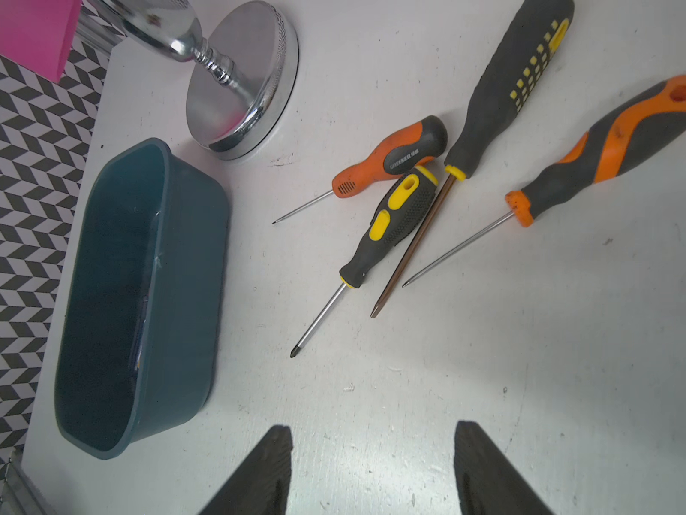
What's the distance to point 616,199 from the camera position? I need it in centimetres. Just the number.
13.2
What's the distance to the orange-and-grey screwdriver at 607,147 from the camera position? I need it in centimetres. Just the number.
12.0
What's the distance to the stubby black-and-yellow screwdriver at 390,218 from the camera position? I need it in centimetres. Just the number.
16.8
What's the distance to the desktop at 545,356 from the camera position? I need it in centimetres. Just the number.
13.5
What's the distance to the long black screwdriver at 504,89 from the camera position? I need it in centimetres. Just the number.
14.5
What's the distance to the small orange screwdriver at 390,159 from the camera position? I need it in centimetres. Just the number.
17.8
